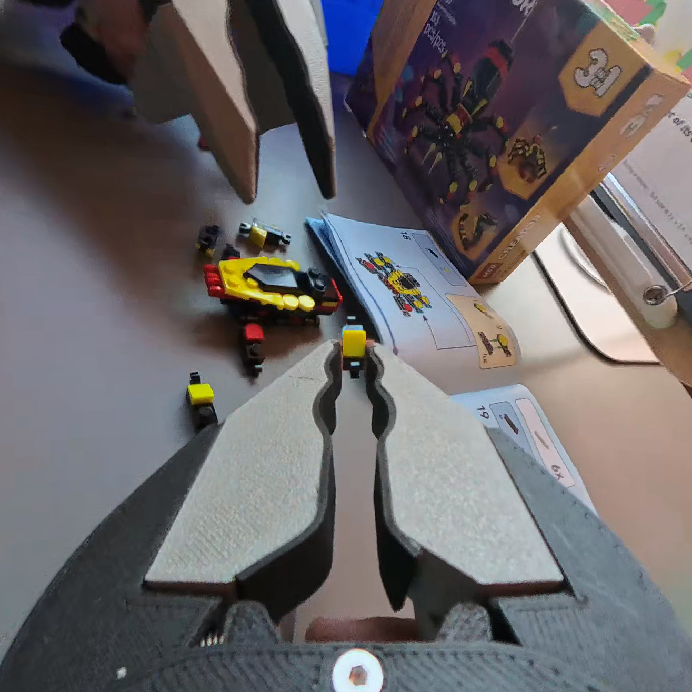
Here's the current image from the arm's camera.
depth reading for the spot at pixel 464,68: 27.4 cm.
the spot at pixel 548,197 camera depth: 24.6 cm.
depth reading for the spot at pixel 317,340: 21.6 cm.
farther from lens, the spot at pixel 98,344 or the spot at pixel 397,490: The spot at pixel 98,344.
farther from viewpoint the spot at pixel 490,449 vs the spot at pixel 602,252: The spot at pixel 602,252.
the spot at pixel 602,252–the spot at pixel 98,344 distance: 27.8 cm.
